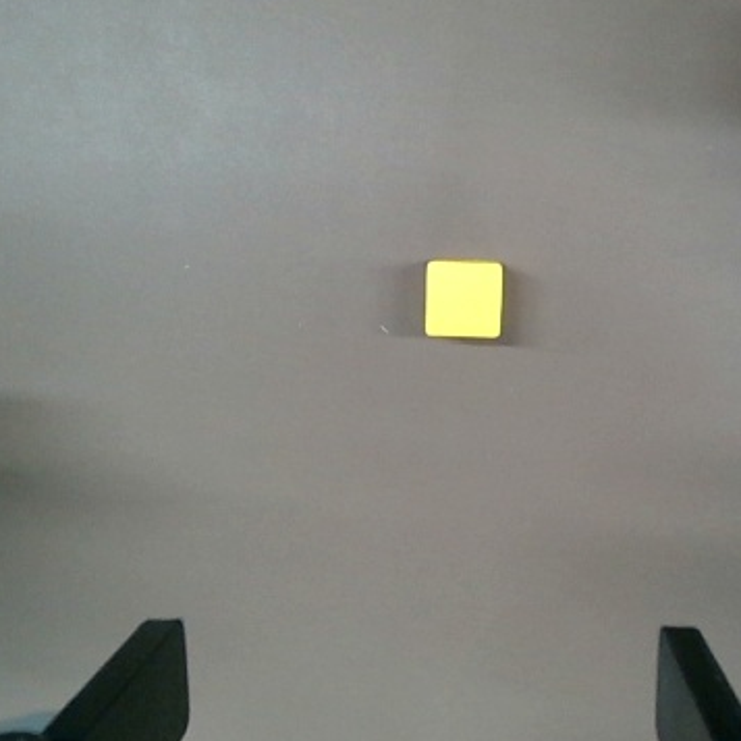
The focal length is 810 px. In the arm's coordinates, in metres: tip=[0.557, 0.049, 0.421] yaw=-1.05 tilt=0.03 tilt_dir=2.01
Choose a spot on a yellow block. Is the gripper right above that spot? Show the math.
Yellow block: at (465, 289)
Spot straight below the gripper: (477, 369)
Error right in the image: about -0.006 m
Error up in the image: about 0.060 m
Image right, in the arm's axes = (cos(yaw), sin(yaw)) = (cos(-1.05), sin(-1.05)) = (0.498, -0.867)
Image up, in the arm's axes = (-sin(yaw), cos(yaw)) = (0.867, 0.498)
Move = error right * image right + error up * image up = -0.006 * (0.498, -0.867) + 0.060 * (0.867, 0.498) = (0.049, 0.035) m
New position = tip + move = (0.557, 0.049) + (0.049, 0.035) = (0.606, 0.084) m
Distance to move = sqrt(0.049^2 + 0.035^2) = 0.060 m
Lined up (within 0.02 m)? 0.060 >= 0.02, so no
